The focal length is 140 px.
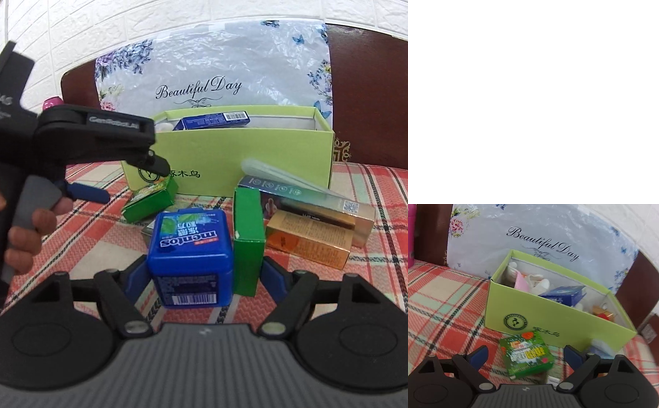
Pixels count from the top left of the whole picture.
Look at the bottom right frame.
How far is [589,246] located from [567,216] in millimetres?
85

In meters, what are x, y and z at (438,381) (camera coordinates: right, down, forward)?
(-0.050, 0.039, 0.050)

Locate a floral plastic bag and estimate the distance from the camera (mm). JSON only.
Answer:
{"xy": [546, 226], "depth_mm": 262}

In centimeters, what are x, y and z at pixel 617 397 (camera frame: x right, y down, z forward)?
(4.0, 4.1, 4.3)

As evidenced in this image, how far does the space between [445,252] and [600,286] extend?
0.43 meters

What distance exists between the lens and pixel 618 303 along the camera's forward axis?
0.937 ft

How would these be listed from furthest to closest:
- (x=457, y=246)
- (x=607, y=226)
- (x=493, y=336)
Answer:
(x=457, y=246)
(x=607, y=226)
(x=493, y=336)

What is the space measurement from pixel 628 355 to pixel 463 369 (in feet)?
1.27

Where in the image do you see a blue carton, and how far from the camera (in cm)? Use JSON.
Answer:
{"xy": [564, 294], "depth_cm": 23.1}

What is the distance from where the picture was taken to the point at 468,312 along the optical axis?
0.22 metres

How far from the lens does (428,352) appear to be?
137 mm

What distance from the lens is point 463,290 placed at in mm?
260

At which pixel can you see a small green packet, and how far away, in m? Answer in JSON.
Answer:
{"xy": [526, 354], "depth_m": 0.165}

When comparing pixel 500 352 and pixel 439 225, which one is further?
pixel 439 225

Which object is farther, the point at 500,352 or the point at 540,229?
the point at 540,229

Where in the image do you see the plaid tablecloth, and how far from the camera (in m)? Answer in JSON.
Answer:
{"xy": [427, 303], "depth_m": 0.194}

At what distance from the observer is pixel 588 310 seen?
365 mm

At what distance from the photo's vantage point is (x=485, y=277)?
0.34 m

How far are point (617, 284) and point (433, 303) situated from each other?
1.454 ft

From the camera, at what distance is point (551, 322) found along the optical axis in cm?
19.4

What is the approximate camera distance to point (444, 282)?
258mm

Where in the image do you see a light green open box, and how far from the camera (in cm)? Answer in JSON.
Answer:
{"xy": [546, 318], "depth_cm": 18.9}
